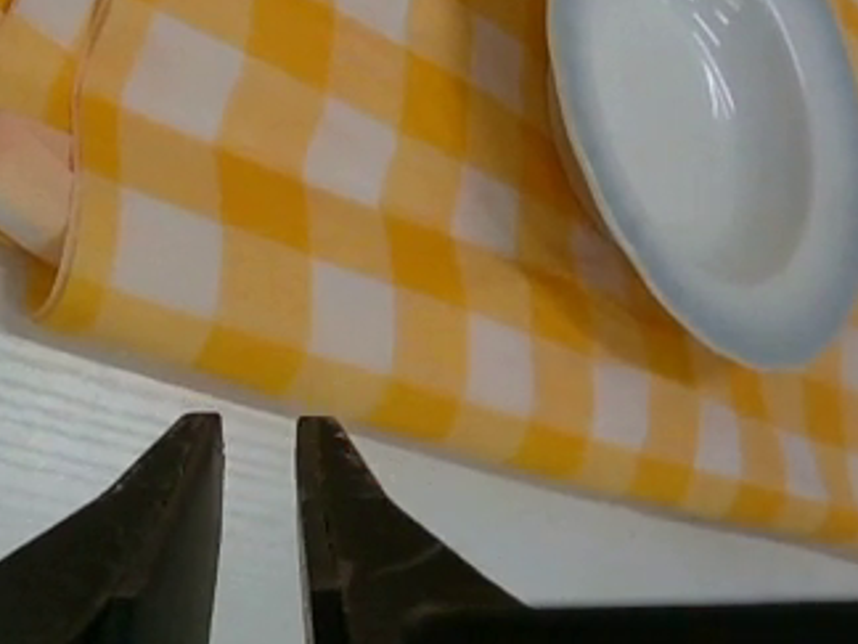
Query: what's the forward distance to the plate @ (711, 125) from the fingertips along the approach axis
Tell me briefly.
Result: The plate is 21.4 centimeters ahead.
